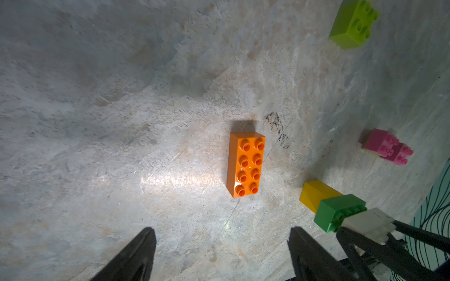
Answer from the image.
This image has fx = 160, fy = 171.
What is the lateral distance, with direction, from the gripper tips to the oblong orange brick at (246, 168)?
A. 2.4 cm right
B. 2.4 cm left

A. 2.4 cm right

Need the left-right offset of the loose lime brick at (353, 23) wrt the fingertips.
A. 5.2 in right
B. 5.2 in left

A. 5.2 in right

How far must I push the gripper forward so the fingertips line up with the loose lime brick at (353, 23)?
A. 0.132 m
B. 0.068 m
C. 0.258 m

A. 0.132 m

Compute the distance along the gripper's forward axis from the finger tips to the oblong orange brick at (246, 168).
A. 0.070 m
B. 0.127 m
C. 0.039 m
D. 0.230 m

A. 0.070 m

